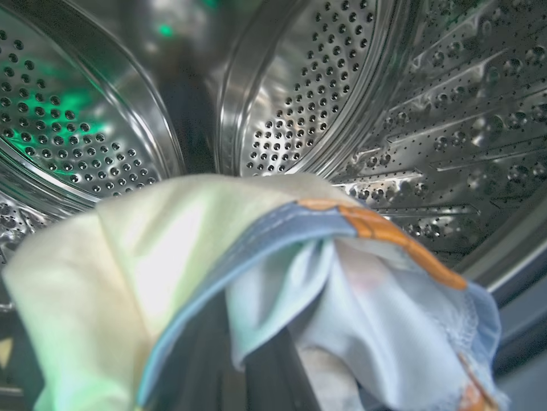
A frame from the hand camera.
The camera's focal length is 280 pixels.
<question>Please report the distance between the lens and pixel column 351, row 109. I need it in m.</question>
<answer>0.338 m</answer>
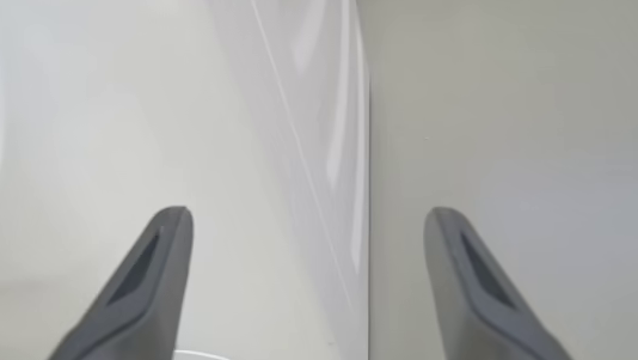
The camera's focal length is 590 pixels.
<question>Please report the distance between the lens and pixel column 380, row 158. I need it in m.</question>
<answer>0.613 m</answer>
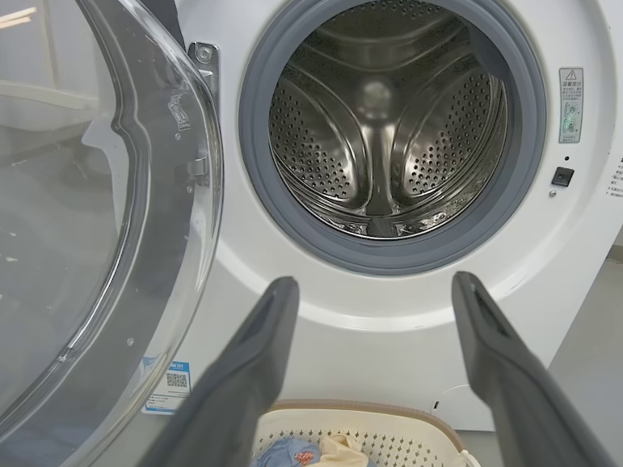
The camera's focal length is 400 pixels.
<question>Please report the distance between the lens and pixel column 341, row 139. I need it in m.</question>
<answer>0.739 m</answer>
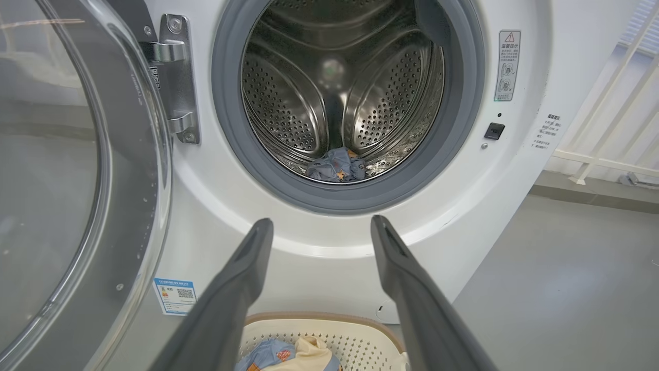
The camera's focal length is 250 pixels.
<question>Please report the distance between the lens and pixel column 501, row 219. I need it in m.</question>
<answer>0.397 m</answer>
